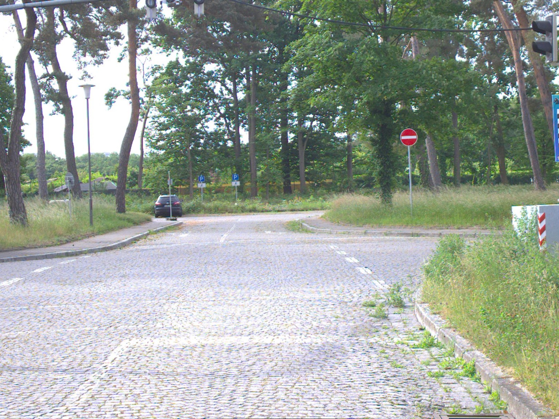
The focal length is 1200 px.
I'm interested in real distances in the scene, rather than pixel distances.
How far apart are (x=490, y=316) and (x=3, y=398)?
176 inches

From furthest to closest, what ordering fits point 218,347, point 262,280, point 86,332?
1. point 262,280
2. point 86,332
3. point 218,347

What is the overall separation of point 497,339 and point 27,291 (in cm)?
1064

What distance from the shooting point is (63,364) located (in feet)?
34.7

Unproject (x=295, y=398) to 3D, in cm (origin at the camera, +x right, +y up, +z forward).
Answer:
(11, -135, 861)

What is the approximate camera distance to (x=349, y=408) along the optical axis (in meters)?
8.28

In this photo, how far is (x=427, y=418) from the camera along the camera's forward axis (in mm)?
8203

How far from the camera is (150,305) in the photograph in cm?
1588

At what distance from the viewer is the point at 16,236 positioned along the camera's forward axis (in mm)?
35324

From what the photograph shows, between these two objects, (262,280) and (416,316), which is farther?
(262,280)

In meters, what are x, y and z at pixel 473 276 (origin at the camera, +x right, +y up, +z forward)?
(2.14, -0.74, 13.19)

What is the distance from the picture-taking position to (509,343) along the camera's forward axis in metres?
9.58

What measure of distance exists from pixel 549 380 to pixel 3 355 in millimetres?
5418

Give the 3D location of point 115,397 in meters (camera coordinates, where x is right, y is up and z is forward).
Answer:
(-1.20, -1.37, 8.76)

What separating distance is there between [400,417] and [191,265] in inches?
639

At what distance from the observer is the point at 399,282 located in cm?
1866

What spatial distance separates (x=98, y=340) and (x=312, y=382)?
364 cm

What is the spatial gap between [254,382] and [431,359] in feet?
7.10

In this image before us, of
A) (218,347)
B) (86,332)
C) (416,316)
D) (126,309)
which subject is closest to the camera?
(218,347)

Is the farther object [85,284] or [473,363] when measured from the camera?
[85,284]

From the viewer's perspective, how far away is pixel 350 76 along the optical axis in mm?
45849

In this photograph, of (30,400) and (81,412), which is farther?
(30,400)

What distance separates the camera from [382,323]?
13505mm
